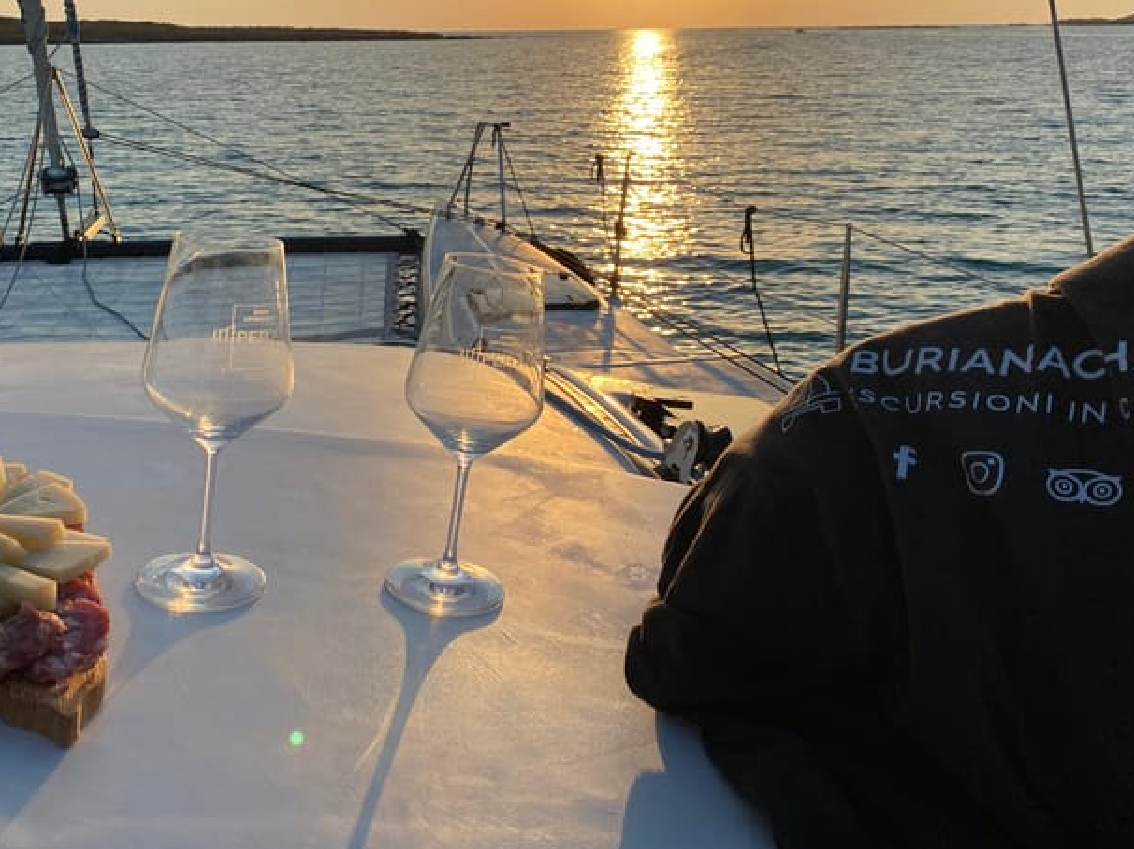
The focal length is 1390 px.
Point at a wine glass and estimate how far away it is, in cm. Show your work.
Pixel: (216, 393)
Edges: (197, 610), (227, 247)
Apparent size = √((227 - 197)² + (610 - 247)²) = 364 px
Real size ≈ 22.0 cm
Depth = focal length · real size / apparent size = 1390 · 22.0 / 364 = 84.0 cm
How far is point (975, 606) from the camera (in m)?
0.70
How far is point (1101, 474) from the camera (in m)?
0.69
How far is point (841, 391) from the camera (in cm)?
74.5
